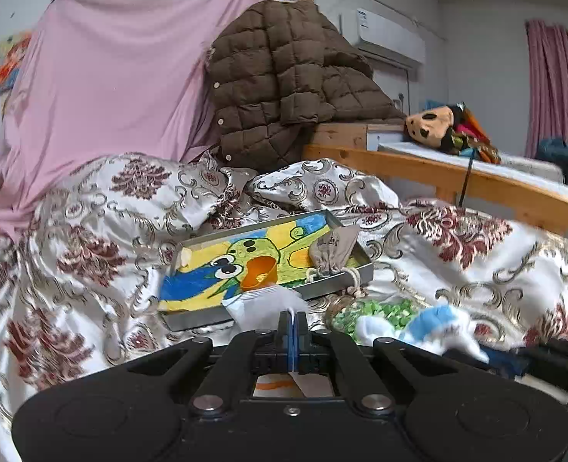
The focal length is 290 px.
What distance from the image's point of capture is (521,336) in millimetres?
288

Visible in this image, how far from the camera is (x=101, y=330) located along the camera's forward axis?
0.366 m

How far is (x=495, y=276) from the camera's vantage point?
36.7 cm

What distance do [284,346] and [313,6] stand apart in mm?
1117

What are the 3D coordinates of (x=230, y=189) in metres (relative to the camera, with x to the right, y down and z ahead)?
(-0.144, -0.112, 0.759)

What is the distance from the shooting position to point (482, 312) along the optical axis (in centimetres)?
35.5

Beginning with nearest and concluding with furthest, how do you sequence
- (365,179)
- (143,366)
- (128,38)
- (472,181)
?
(143,366), (472,181), (365,179), (128,38)

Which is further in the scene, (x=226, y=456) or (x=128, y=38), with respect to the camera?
(x=128, y=38)

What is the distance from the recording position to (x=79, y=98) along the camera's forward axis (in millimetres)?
793

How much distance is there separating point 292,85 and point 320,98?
93 mm

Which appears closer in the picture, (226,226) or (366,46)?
(226,226)

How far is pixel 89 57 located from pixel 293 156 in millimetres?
917

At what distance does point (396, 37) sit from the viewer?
150.0cm

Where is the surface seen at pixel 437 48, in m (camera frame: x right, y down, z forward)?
(1.453, -1.807, 2.074)

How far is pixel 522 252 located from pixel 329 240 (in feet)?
1.133

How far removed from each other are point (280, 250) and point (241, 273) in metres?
0.103

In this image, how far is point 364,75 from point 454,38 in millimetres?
2284

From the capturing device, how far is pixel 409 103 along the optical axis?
6.442 ft

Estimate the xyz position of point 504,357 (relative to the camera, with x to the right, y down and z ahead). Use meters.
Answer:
(0.147, 0.081, 0.135)

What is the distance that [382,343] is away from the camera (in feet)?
0.302

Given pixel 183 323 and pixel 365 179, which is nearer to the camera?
pixel 183 323

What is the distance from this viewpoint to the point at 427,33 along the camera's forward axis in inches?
76.38

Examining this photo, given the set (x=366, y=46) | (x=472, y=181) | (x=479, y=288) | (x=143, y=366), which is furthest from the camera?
(x=366, y=46)
